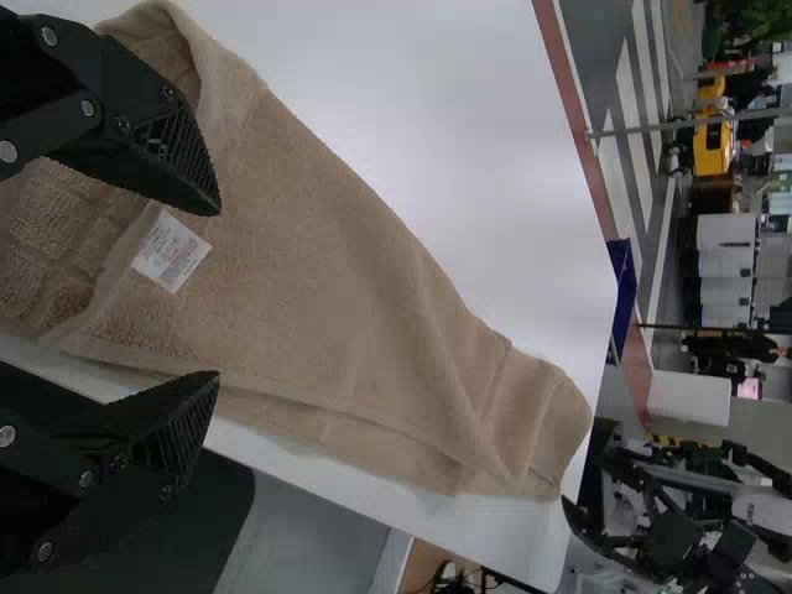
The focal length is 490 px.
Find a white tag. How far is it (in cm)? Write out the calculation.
Position in the image: (171, 251)
Endpoints: (152, 280), (187, 227)
Span in the image = sqrt((187 - 152)^2 + (280 - 227)^2) = 64 px
True span: about 3.0 cm
Distance from the camera = focal length * true span / span in the image = 490 * 3.0 / 64 = 23.0 cm
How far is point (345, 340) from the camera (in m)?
0.34
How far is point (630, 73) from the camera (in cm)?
463.3
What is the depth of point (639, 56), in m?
4.87
